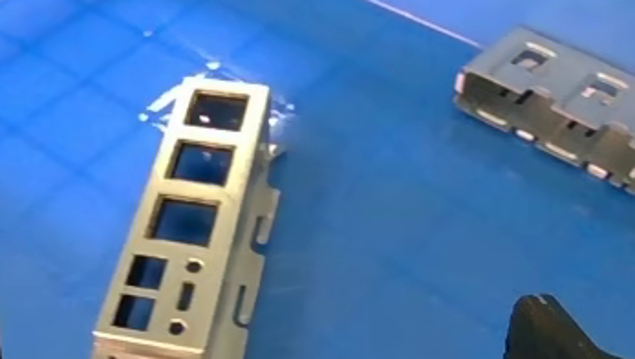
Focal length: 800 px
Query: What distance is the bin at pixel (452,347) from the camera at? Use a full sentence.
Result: Seen from the camera, the bin at pixel (452,347) lies at a depth of 21.2 cm.
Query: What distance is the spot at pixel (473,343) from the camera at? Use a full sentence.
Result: Seen from the camera, the spot at pixel (473,343) lies at a depth of 21.4 cm.
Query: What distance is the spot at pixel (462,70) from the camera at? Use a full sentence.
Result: Seen from the camera, the spot at pixel (462,70) lies at a depth of 26.7 cm.
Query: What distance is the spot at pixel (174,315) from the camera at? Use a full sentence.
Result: Seen from the camera, the spot at pixel (174,315) lies at a depth of 18.3 cm.
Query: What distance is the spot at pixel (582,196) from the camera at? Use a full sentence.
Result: Seen from the camera, the spot at pixel (582,196) lies at a depth of 25.1 cm.
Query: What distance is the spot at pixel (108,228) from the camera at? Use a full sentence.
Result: Seen from the camera, the spot at pixel (108,228) lies at a depth of 23.6 cm.
